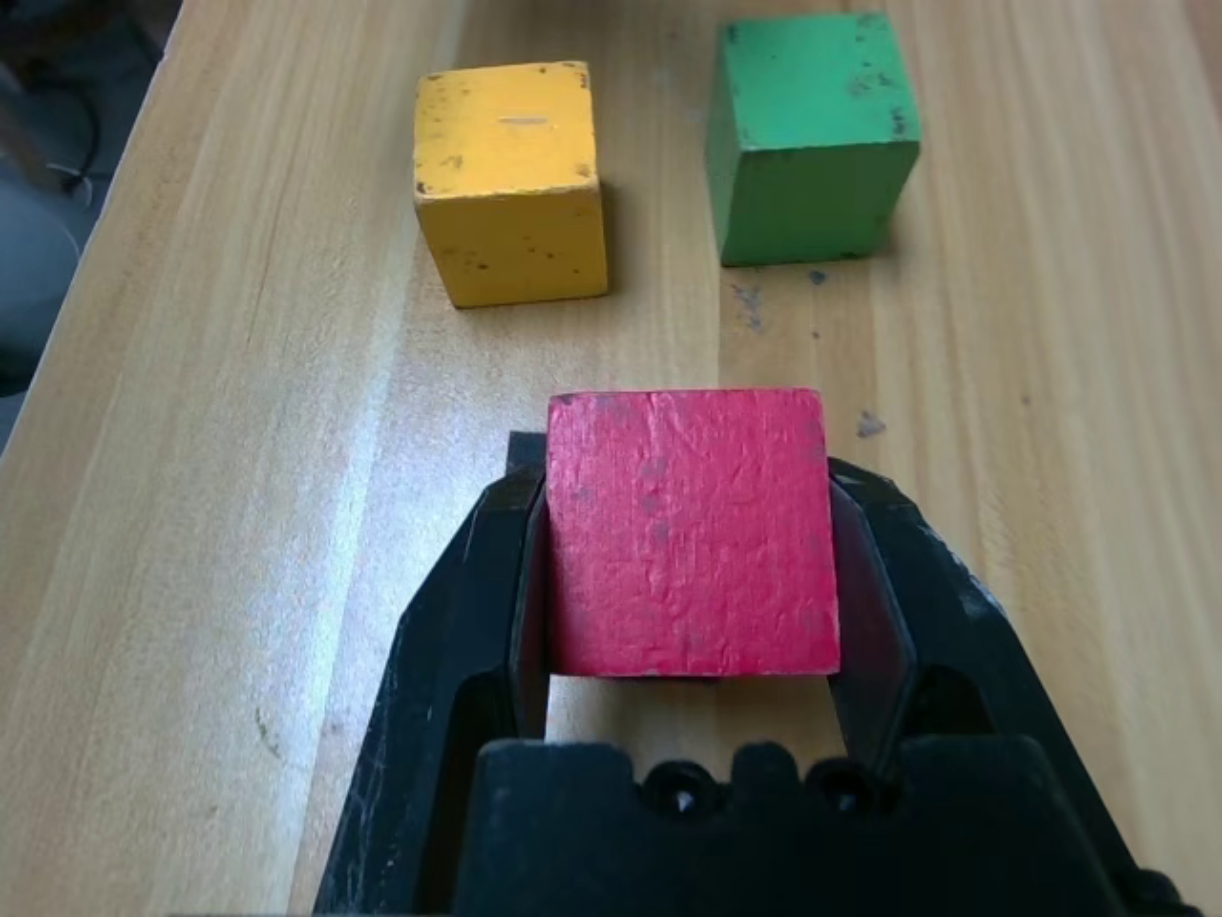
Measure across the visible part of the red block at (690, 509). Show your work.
Real size ≈ 4.0 cm
Endpoints: (687, 390), (696, 674)
Apparent size = √((696 − 687)² + (674 − 390)²) = 284 px
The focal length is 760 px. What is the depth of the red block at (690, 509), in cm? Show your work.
Depth = focal length × real size / apparent size = 760 × 4.0 / 284 = 10.7 cm
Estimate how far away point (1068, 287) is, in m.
0.188
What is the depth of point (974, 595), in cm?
8.6
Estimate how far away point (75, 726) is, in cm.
15.2
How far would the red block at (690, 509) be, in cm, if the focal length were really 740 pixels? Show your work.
Depth = focal length × real size / apparent size = 740 × 4.0 / 284 = 10.4 cm
